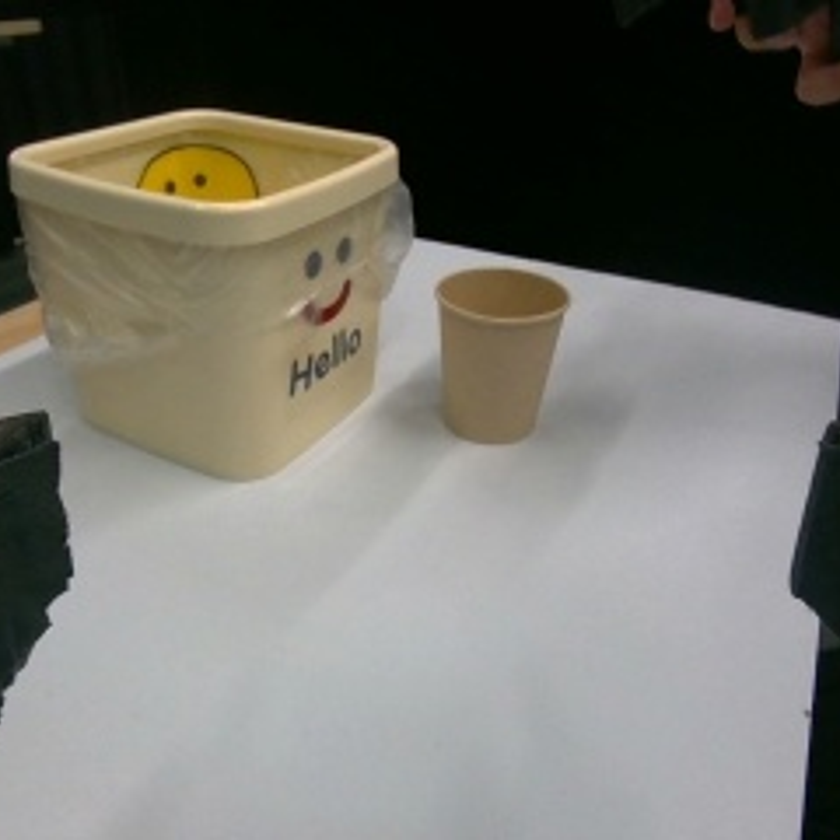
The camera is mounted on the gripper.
Looking at this photo, what's the depth of the cream square tub seen at x=215, y=278?
Options: 13.3 in | 25.0 in

13.3 in

how wide would u say the cream square tub seen at x=215, y=278 is
Options: 3.8 in | 8.0 in | 16.7 in

8.0 in

how long the brown paper cup seen at x=502, y=351 is?
Options: 4.0 in | 8.1 in

4.0 in

Grasp planning: width of the brown paper cup seen at x=502, y=351?
Options: 2.2 in | 4.5 in

2.2 in

